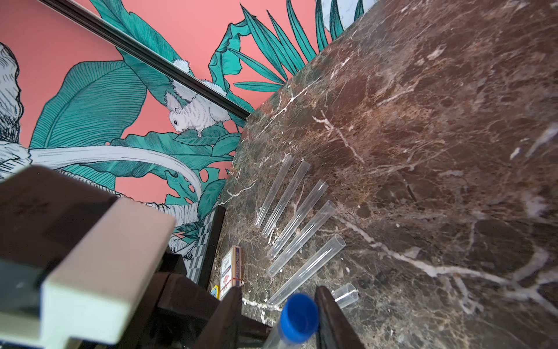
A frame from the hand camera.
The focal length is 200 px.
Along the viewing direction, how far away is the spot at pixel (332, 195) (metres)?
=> around 0.260 metres
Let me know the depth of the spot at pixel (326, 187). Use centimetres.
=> around 27.2 centimetres
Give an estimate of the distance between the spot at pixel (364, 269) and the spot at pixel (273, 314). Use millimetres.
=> around 156 millimetres
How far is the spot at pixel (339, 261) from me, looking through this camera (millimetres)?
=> around 218 millimetres
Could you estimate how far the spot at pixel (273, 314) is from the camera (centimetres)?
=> around 27.6 centimetres
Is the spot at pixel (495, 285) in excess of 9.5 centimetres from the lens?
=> yes
